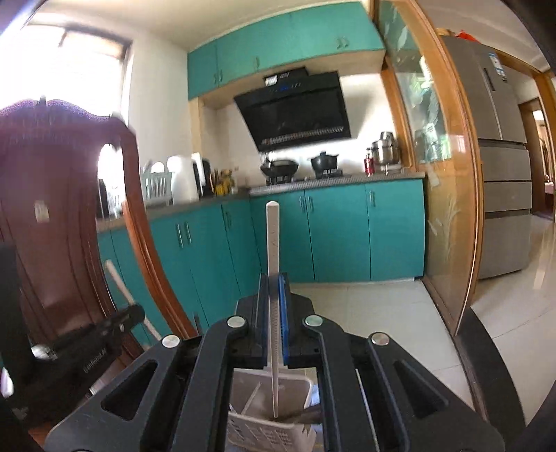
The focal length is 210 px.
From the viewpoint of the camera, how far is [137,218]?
12.34 inches

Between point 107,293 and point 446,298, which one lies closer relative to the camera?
point 107,293

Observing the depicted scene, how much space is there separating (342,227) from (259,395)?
130.1 cm

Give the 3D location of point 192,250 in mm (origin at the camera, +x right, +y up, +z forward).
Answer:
(-397, -118, 979)

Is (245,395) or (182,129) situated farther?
(182,129)

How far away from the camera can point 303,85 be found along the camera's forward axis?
1.403m

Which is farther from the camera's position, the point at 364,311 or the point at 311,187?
the point at 311,187

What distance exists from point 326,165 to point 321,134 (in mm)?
365

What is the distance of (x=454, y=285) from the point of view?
763 mm

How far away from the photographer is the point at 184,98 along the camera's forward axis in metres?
1.589

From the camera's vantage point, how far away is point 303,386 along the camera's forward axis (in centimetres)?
19.0

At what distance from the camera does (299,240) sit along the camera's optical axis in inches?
60.13

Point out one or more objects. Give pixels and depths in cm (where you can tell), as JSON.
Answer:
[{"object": "dish rack", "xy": [158, 184], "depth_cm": 86.9}, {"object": "chair", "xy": [52, 209]}, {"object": "bright window", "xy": [80, 63]}, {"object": "white kettle-like appliance", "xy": [182, 177], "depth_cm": 101.5}, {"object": "steel fridge", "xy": [500, 146]}]

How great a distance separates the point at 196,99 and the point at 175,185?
3.921 ft

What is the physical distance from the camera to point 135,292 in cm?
63.7

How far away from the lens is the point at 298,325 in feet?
0.262

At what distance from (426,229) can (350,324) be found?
2.706ft

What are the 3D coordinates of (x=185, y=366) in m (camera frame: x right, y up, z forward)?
(-0.033, -0.051, 0.061)
